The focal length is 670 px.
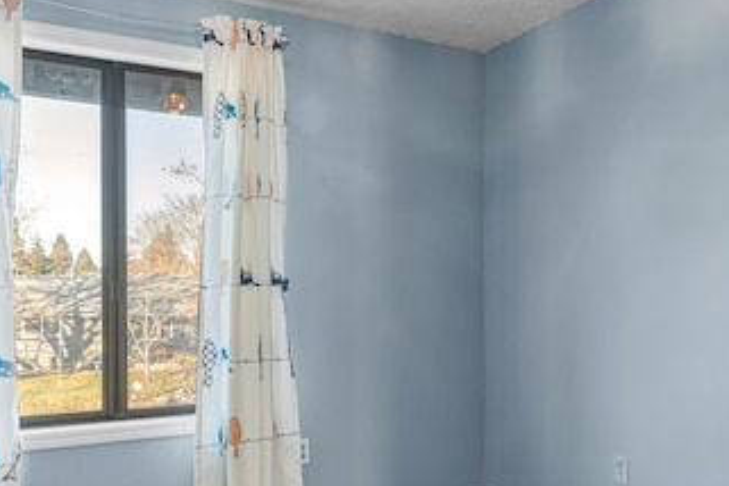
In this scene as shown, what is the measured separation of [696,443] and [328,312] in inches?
70.8

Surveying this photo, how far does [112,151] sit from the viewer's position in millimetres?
3147

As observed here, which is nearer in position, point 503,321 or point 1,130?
point 1,130

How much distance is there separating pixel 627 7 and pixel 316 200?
1.72 metres

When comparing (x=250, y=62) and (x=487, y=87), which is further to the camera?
(x=487, y=87)

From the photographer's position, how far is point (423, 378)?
369 cm

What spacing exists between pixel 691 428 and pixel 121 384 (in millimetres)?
2502

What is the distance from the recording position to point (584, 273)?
3.25 metres

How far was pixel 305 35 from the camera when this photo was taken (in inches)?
138

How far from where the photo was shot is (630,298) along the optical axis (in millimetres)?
2992

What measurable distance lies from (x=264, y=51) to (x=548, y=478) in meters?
2.56

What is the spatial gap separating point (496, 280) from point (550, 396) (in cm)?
75

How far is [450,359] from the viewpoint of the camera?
379cm

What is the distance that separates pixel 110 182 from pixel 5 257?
60 cm

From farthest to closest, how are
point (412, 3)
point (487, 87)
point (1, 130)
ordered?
point (487, 87) → point (412, 3) → point (1, 130)

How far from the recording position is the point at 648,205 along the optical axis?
116 inches

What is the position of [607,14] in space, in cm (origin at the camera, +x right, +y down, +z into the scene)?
(115, -107, 320)

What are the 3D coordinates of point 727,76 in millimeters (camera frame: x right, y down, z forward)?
(1424, -647, 2637)

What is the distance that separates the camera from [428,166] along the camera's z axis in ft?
12.5

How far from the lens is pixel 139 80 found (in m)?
3.24

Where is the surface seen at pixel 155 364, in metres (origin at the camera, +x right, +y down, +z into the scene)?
(-1.00, 0.59, 3.18)

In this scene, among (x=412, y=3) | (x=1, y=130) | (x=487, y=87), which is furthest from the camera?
(x=487, y=87)

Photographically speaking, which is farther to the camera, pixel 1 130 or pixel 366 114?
pixel 366 114
